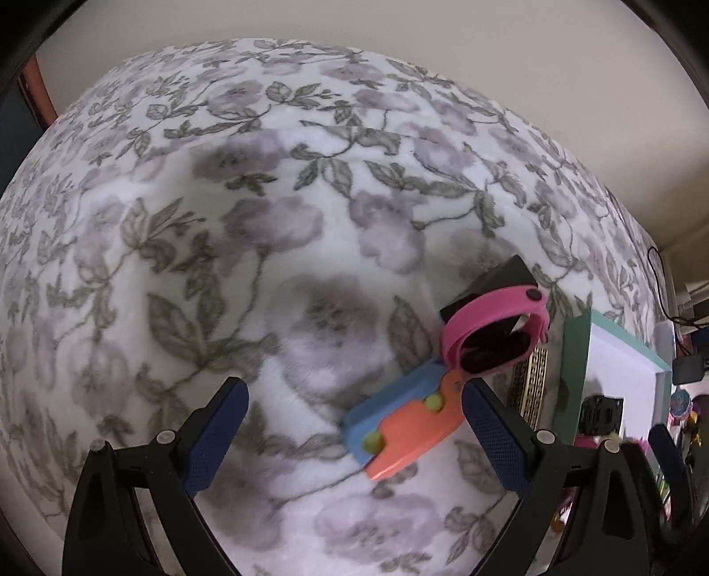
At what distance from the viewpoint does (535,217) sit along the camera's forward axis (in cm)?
20.5

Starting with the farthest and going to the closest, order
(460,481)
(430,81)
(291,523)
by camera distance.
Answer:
1. (430,81)
2. (460,481)
3. (291,523)

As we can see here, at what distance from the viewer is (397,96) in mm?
229

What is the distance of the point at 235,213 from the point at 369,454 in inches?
6.55

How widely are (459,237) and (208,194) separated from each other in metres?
0.18

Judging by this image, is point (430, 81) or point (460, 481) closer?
point (460, 481)

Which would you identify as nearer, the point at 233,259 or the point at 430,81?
the point at 233,259

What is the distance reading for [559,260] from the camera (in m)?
0.19

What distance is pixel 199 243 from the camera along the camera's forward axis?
154 mm

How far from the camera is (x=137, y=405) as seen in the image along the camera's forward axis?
120 mm

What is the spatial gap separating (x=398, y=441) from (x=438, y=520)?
0.257 feet

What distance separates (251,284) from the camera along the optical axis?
153mm

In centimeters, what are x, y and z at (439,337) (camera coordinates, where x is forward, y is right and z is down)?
(16.1, 5.3, 2.0)

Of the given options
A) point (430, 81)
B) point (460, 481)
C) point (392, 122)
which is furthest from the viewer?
point (430, 81)

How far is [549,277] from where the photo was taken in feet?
0.62

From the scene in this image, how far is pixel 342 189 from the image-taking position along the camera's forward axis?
0.591ft

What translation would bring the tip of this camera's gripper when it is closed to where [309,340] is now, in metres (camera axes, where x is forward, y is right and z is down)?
(0.019, -0.024, -0.015)

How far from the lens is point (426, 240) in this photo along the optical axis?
178mm

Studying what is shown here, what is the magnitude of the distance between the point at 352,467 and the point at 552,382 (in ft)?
0.53

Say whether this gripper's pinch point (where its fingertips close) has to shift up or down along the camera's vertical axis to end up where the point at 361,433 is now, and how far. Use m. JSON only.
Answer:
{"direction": "down", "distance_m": 0.028}

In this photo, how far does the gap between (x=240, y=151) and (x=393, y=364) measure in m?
0.19

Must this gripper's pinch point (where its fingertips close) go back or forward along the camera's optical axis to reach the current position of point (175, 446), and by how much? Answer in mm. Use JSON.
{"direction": "back", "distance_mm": 70}

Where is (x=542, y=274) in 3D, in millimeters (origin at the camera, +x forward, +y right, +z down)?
(187, 158, -25)

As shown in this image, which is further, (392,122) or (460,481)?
(392,122)

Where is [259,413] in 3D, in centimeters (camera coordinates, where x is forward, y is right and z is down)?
(13.4, -5.1, 5.9)

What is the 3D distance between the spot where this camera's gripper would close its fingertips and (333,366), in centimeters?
2.0

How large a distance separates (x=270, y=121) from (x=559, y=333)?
307 mm
